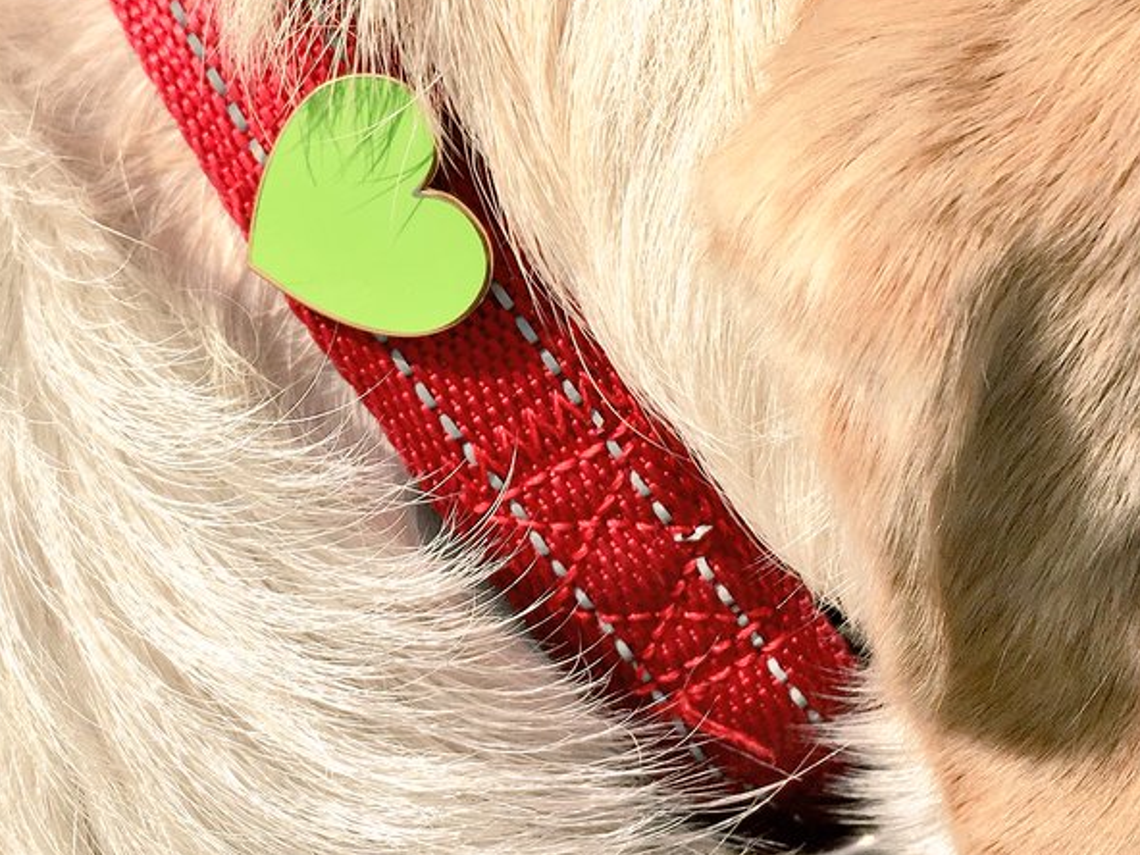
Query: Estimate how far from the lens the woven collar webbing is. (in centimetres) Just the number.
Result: 37.6
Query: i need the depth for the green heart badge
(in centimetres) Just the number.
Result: 36.5
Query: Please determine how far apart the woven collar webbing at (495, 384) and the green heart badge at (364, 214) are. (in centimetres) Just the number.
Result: 2.7
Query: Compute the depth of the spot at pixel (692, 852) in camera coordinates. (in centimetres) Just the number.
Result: 39.8
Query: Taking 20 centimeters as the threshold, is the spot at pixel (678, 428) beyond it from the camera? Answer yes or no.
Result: yes
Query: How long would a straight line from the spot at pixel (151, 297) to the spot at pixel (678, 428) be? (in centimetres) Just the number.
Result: 6.6
